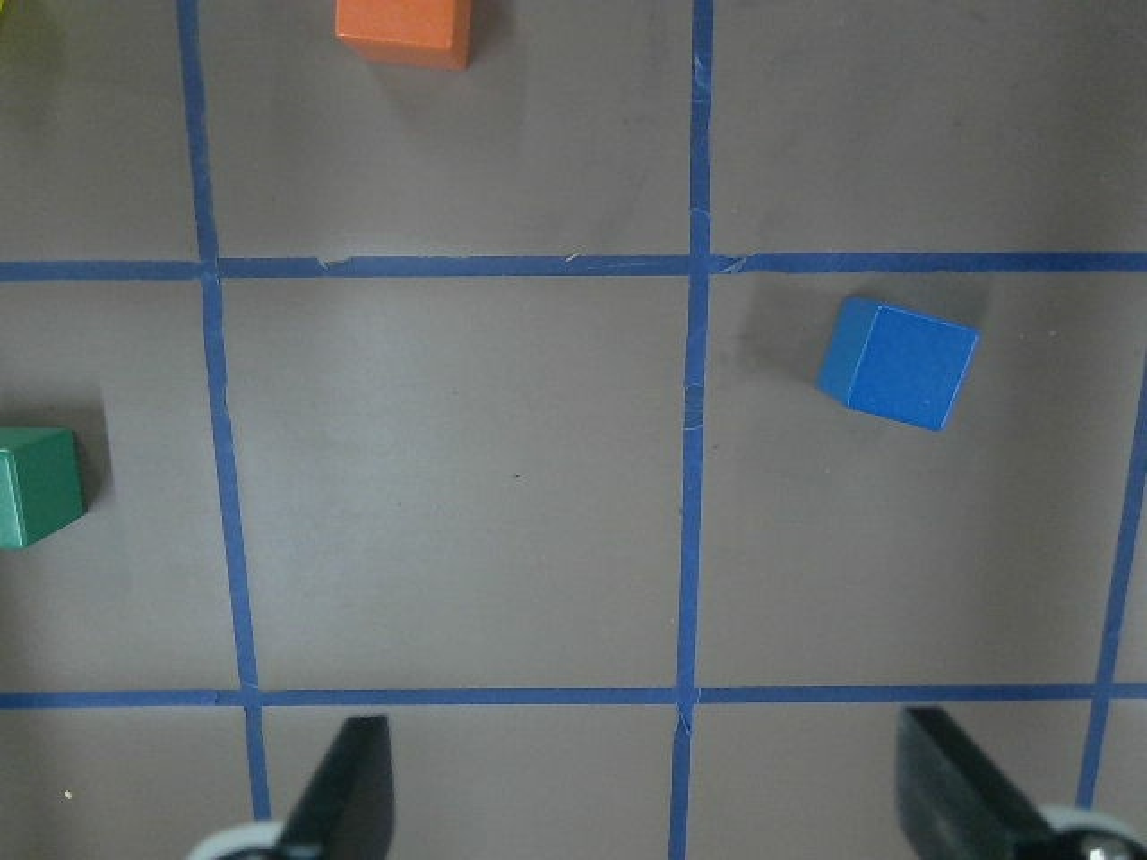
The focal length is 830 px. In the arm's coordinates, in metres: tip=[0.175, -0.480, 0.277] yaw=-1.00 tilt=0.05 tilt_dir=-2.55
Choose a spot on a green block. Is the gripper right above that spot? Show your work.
Green block: at (42, 497)
Spot straight below the gripper: (600, 454)
Error right in the image: about -0.276 m
Error up in the image: about -0.010 m
Image right, in the arm's axes = (cos(yaw), sin(yaw)) = (cos(-1.00), sin(-1.00)) = (0.540, -0.841)
Image up, in the arm's axes = (-sin(yaw), cos(yaw)) = (0.841, 0.540)
Move = error right * image right + error up * image up = -0.276 * (0.540, -0.841) + (-0.010) * (0.841, 0.540) = (-0.157, 0.227) m
Goal = tip + move = (0.175, -0.480) + (-0.157, 0.227) = (0.018, -0.253) m
Distance to move = sqrt((-0.157)^2 + 0.227^2) = 0.276 m
Lined up (within 0.02 m)? 0.276 >= 0.02, so no
